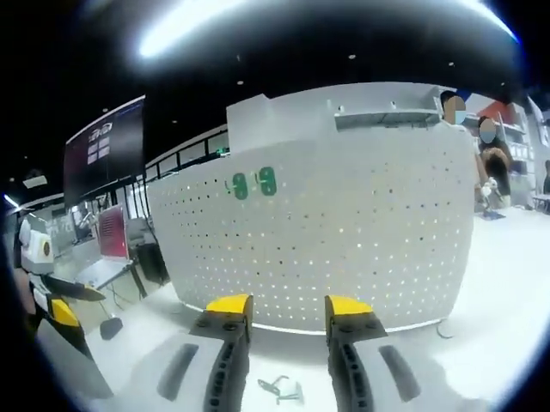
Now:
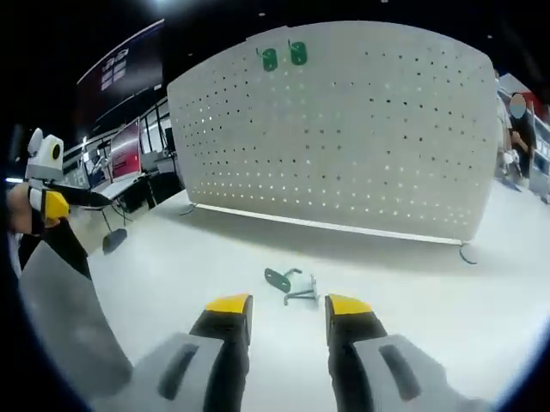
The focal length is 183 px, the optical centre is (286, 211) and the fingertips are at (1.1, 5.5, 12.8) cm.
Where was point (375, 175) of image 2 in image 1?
[350, 280]
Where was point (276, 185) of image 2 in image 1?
[256, 293]
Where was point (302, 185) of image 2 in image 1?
[281, 294]
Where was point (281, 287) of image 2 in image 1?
[272, 391]
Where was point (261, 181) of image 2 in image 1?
[242, 289]
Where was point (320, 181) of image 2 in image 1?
[297, 290]
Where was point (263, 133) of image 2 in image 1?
[239, 248]
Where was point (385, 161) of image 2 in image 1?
[359, 267]
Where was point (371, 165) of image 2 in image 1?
[346, 274]
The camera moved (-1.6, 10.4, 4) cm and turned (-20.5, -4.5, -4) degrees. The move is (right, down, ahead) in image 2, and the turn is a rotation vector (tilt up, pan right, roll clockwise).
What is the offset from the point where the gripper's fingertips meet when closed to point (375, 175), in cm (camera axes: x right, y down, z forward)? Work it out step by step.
Same point in image 1: (350, 280)
Lens distortion: too large to triangulate
Estimated depth ≈ 25.9 cm
Right of the camera ≈ 14.0 cm
Down from the camera ≈ -5.6 cm
Offset = (right, down, depth) - fingertips = (14.0, -5.6, 25.9) - (1.1, 5.5, 12.8) = (12.9, -11.1, 13.1) cm
Between the fingers? no
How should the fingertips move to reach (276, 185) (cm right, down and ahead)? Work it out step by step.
Same point in image 1: (256, 293)
Lens distortion: too large to triangulate
Estimated depth ≈ 34.4 cm
Right of the camera = (x - centre x) · depth / focal length = (276 - 286) · 34.4 / 183 = -1.9 cm
Down from the camera = (y - centre y) · depth / focal length = (185 - 211) · 34.4 / 183 = -4.9 cm
Offset = (right, down, depth) - fingertips = (-1.9, -4.9, 34.4) - (1.1, 5.5, 12.8) = (-3.0, -10.4, 21.6) cm
Between the fingers? no
